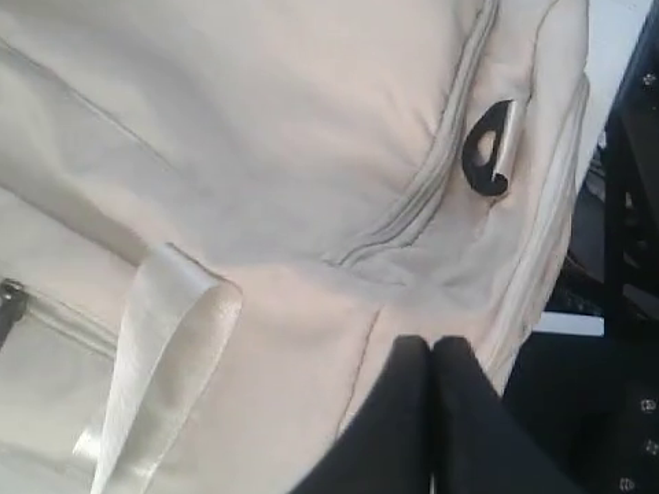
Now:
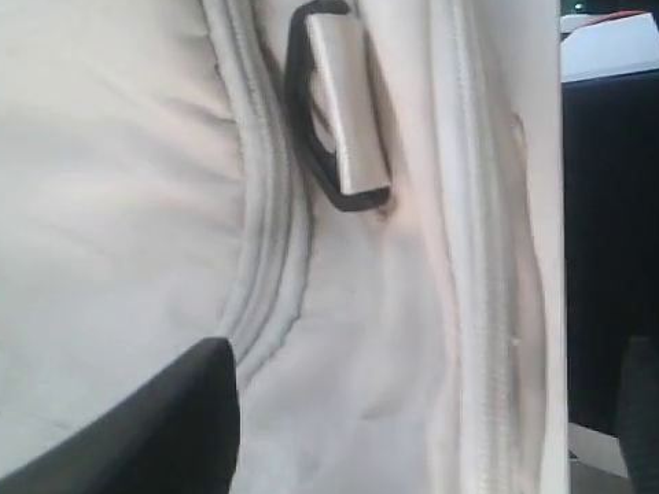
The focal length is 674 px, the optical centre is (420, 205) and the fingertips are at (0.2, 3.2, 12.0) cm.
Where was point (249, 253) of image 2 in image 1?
[402, 202]
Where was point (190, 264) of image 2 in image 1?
[364, 196]
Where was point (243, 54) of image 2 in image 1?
[458, 111]
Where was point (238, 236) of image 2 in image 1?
[400, 193]
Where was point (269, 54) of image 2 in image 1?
[464, 117]
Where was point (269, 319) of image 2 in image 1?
[398, 235]
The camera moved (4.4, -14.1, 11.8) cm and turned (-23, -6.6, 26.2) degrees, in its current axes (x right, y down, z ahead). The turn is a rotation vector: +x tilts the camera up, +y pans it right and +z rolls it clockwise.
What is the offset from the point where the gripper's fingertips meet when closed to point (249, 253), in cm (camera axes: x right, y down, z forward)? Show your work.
Same point in image 1: (402, 202)
Lens distortion: small
With the camera's turn undone = (402, 202) rotated by (23, 6.6, -26.2) degrees = (415, -84)
Parallax in y = -84 − 253 = -337 px
Pixels from centre = -84 − 205 = -289 px
Depth = (focal length × move down − pixels from centre × move ahead) / parallax = (674 × (-14.1) − (-289) × 11.8) / (-337) = (-9503.4 − (-3410.2)) / (-337) = -6093.2 / (-337) = 18.1 cm
Right of the camera = (x − centre x) × depth / focal length = (249 − 420) × 18.1 / 674 = -4.6 cm
Down from the camera = (y − centre y) × depth / focal length = (253 − 205) × 18.1 / 674 = 1.3 cm
From the fingertips = (right, down, depth) − fingertips = (-4.6, 1.3, 18.1) − (0.2, 3.2, 12.0) = (-4.8, -1.9, 6.1) cm
Between the fingers? no
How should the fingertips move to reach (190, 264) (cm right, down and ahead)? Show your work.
Same point in image 1: (364, 196)
Lens distortion: small
With the camera's turn undone = (364, 196) rotated by (23, 6.6, -26.2) degrees = (376, -70)
Parallax in y = -70 − 264 = -334 px
Pixels from centre = -70 − 205 = -275 px
Depth = (focal length × move down − pixels from centre × move ahead) / parallax = (674 × (-14.1) − (-275) × 11.8) / (-334) = (-9503.4 − (-3245)) / (-334) = -6258.4 / (-334) = 18.7 cm
Right of the camera = (x − centre x) × depth / focal length = (190 − 420) × 18.7 / 674 = -6.4 cm
Down from the camera = (y − centre y) × depth / focal length = (264 − 205) × 18.7 / 674 = 1.6 cm
From the fingertips = (right, down, depth) − fingertips = (-6.4, 1.6, 18.7) − (0.2, 3.2, 12.0) = (-6.6, -1.6, 6.7) cm
Between the fingers? no
